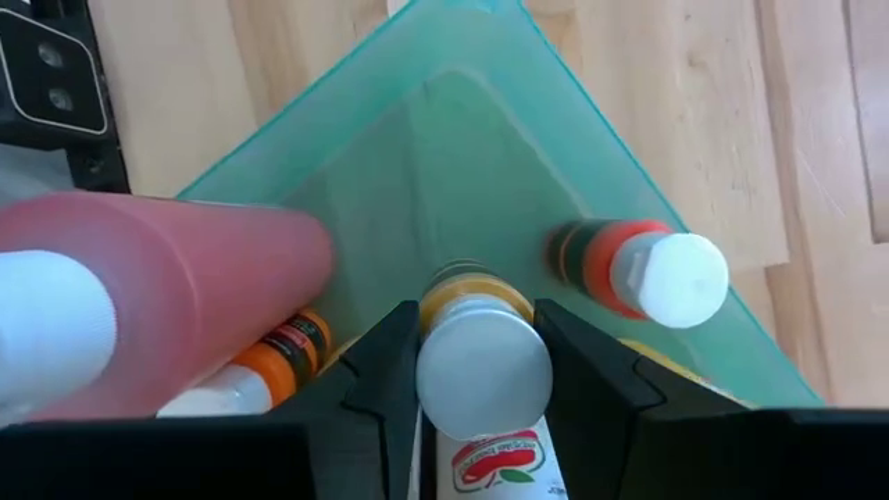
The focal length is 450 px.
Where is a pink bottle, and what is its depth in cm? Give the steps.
Location: (204, 268)
Edge pixels: (166, 200), (166, 400)
Apparent span = 400 - 200 = 200 px
Real span: about 4.3 cm
Distance from the camera = focal length * real span / apparent span = 450 * 4.3 / 200 = 9.7 cm
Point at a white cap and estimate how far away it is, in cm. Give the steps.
Location: (57, 306)
Edge pixels: (58, 253), (58, 399)
Apparent span = 399 - 253 = 146 px
Real span: about 2.4 cm
Distance from the camera = focal length * real span / apparent span = 450 * 2.4 / 146 = 7.4 cm
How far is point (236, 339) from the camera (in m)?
0.12
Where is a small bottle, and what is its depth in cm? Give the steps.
Location: (482, 360)
Edge pixels: (421, 350), (546, 350)
Apparent span = 546 - 421 = 125 px
Real span: about 2.4 cm
Distance from the camera = focal length * real span / apparent span = 450 * 2.4 / 125 = 8.6 cm
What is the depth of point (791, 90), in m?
0.22
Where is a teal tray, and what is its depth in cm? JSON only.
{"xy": [446, 147], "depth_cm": 22.2}
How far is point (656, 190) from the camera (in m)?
0.23
